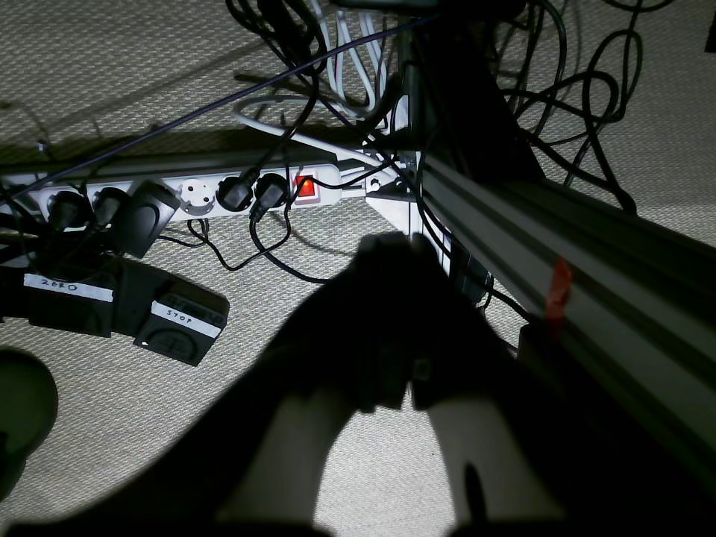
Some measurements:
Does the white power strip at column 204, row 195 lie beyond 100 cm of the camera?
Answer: Nope
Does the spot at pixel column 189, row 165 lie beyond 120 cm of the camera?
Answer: Nope
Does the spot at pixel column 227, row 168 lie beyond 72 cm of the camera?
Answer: Nope
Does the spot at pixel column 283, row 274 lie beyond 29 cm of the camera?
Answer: Yep
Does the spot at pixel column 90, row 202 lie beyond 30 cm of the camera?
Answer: Yep
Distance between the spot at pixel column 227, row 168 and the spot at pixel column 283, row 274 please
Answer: ~0.157 m
